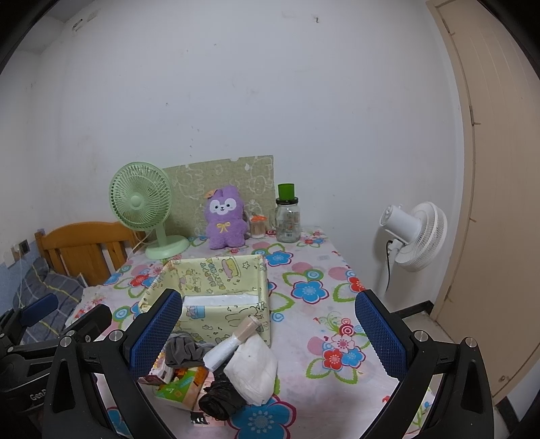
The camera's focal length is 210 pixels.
(1) Determine the physical width of the purple plush. Tell me briefly.
Solution: 4.8in wide.
(2) What's the 3D distance the purple plush at (225, 229) to the yellow cartoon-print box at (222, 290)? Tell me briefly.
Solution: 10.8in
(3) which one is more distant the purple plush or the green desk fan at (139, 189)
Answer in a sentence.
Solution: The purple plush is deeper.
